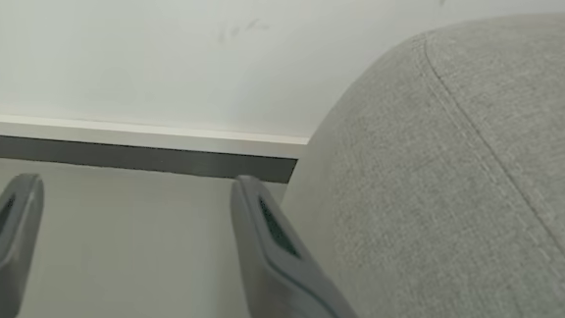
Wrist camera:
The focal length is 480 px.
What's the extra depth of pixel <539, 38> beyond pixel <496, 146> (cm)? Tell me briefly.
Approximately 4.8 cm.
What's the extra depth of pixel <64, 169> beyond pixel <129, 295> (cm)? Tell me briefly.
Approximately 11.2 cm.
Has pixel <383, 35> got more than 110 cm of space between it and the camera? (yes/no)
no
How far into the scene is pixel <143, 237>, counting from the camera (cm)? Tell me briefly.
53.8 cm, roughly.
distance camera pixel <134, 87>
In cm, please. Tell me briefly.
It's 54.0 cm away.
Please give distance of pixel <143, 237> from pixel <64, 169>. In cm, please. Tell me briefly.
That's roughly 15.6 cm.
